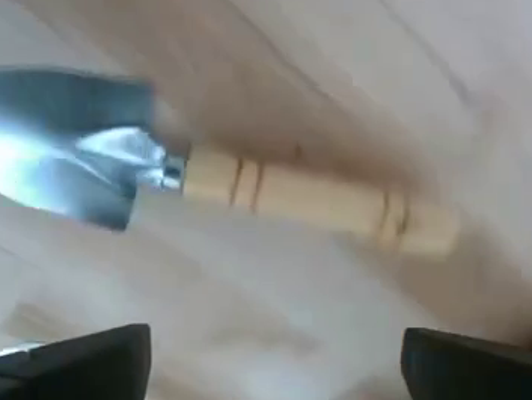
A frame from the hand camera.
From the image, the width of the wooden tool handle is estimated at 17 mm.
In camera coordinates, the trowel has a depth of 158 mm.
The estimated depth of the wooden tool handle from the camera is 172 mm.
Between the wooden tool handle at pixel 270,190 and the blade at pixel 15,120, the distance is 86 mm.
